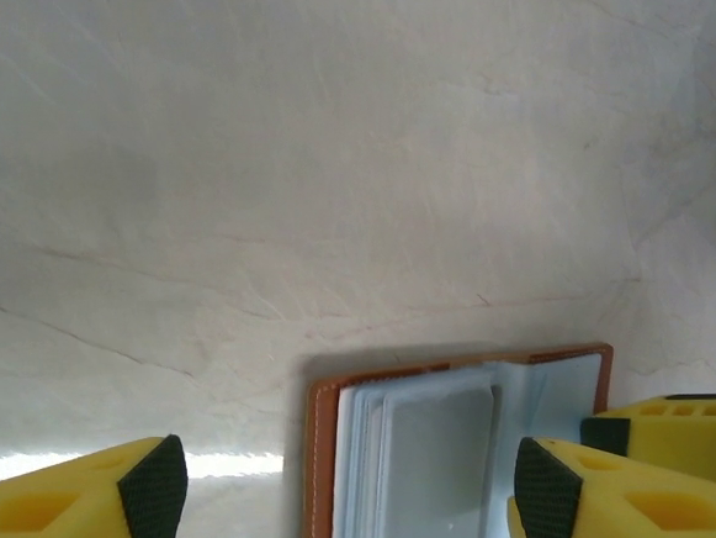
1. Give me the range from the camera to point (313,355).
160 millimetres
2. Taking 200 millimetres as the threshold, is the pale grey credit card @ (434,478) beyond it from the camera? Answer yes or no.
no
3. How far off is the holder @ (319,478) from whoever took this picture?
156 millimetres
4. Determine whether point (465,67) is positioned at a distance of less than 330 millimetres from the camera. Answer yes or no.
yes
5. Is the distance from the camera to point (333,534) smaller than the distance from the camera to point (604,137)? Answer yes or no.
yes
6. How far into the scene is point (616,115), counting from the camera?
214 millimetres
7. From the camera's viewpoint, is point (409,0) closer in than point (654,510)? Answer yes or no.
no
